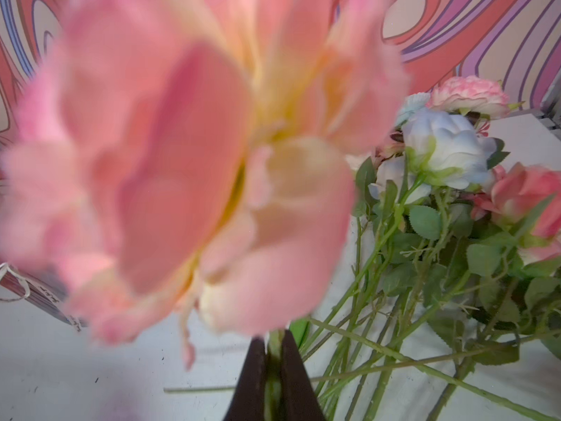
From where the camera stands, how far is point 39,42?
40.8 centimetres

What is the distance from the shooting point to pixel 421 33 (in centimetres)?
37.9

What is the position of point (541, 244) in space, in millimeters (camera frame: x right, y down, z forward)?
(204, 25, 196)

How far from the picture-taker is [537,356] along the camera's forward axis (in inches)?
9.51

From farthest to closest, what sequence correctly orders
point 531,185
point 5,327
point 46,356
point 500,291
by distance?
point 5,327
point 46,356
point 500,291
point 531,185

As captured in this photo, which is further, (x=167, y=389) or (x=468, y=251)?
(x=167, y=389)

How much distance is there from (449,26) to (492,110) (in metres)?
0.199

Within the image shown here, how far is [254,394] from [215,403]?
28.1cm

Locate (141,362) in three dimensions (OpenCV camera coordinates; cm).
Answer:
(-19.8, 20.1, 32.4)

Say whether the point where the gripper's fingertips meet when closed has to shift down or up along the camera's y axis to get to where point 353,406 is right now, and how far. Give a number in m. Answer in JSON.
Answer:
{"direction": "down", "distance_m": 0.138}

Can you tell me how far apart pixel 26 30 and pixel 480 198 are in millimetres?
723

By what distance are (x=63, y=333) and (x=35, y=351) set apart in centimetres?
5.0

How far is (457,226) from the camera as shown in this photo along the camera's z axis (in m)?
0.248

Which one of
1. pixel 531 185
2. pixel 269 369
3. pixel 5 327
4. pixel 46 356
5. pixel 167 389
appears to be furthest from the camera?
pixel 5 327

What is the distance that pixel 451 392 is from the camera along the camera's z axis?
239 millimetres

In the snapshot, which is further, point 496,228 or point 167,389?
point 167,389

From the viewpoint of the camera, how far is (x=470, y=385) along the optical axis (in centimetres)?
24.0

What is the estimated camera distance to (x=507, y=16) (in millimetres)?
359

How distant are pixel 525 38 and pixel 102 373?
77.9 centimetres

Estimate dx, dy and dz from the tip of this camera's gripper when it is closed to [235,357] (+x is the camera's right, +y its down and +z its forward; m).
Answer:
(-0.052, 0.126, 0.206)

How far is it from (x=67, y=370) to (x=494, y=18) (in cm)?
80.6

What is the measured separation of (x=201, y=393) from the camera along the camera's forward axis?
0.936 ft

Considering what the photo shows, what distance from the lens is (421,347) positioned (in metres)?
0.265

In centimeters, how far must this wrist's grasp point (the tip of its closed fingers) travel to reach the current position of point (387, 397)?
23.0

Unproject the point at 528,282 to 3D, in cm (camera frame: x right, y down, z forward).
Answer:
(22.1, 6.0, 22.2)

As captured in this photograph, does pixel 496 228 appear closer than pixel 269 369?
No

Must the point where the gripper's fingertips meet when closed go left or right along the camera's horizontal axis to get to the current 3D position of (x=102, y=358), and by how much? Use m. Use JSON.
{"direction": "left", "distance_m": 0.263}
